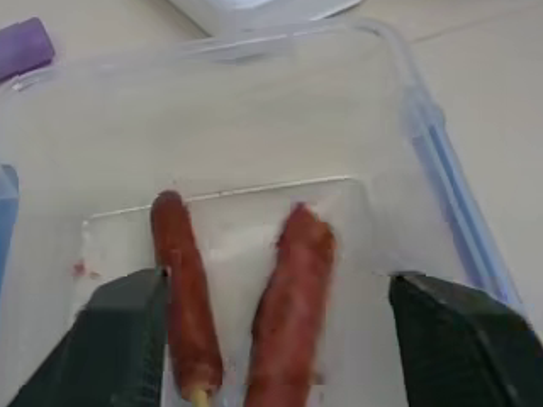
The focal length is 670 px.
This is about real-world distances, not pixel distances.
- Measure the straight-line distance from pixel (x=416, y=384) to pixel (x=369, y=9).
- 281 millimetres
- depth from camera for pixel (x=416, y=384)
- 89 millimetres
- Check: pixel (x=128, y=285) nearer than 60 millimetres to camera? Write 1 for yes and 0 for no.
- 0
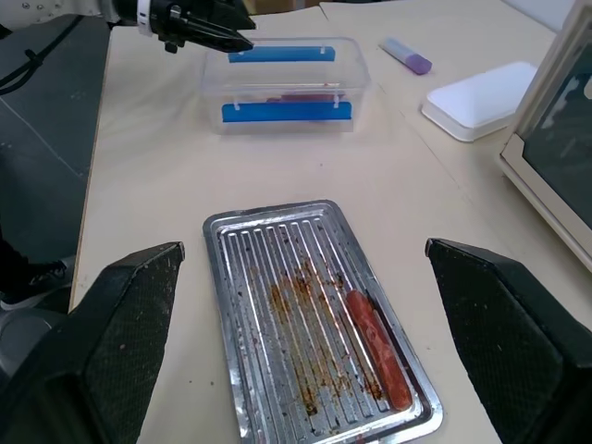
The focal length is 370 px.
- Measure the straight-line distance from pixel (x=66, y=16) to pixel (x=315, y=102).
- 269 millimetres
- depth from camera for pixel (x=66, y=16)
- 363 millimetres
- Check: pixel (x=298, y=270) nearer than 100 millimetres to camera? Write 1 for yes and 0 for no.
- 0
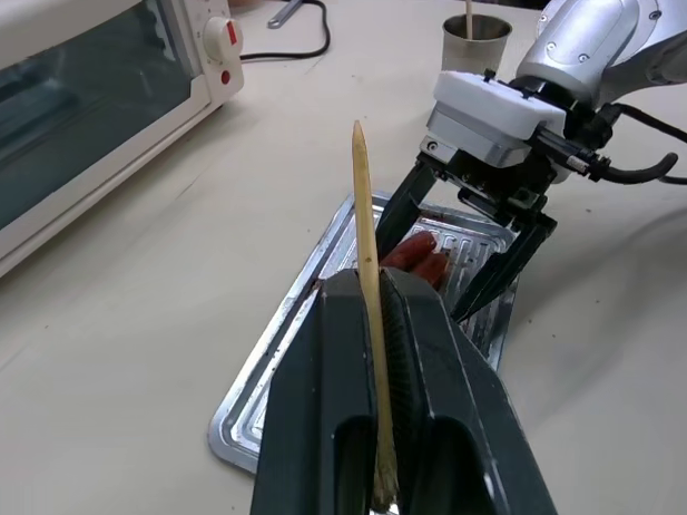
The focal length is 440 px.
- Measure the straight-line distance from pixel (x=248, y=448) to pixel (x=517, y=345).
- 160 millimetres
- depth from camera for pixel (x=198, y=494)
- 216 millimetres
- Check: pixel (x=517, y=345) nearer than 100 millimetres to camera? Write 1 for yes and 0 for no.
- 0
